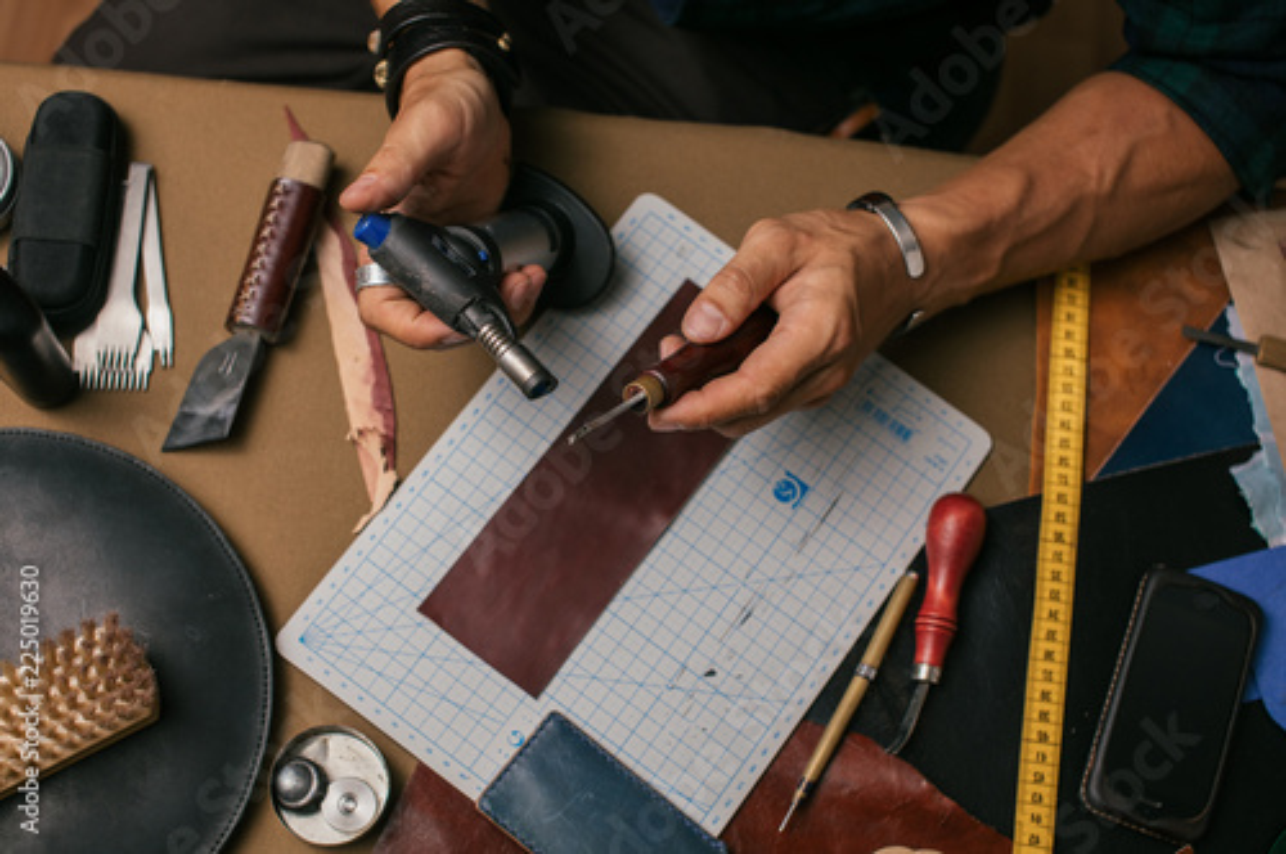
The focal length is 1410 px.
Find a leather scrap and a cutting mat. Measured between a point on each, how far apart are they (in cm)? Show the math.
Leather scrap: pixel (358, 361), depth ≈ 72.5 cm
Cutting mat: pixel (685, 598), depth ≈ 71.1 cm
Gap in the image plane ≈ 20.6 cm
Depth gap = 72.5 − 71.1 = 1.4 cm
Total distance = √(gap in the image plane² + depth gap²) = √(20.6² + 1.4²) = 20.6 cm
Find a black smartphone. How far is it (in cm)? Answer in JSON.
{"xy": [1171, 706], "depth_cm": 69.9}
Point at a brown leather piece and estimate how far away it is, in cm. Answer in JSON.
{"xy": [574, 531], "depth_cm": 71.2}
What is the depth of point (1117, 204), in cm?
74.1
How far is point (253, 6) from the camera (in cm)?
83.7
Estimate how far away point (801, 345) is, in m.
0.663
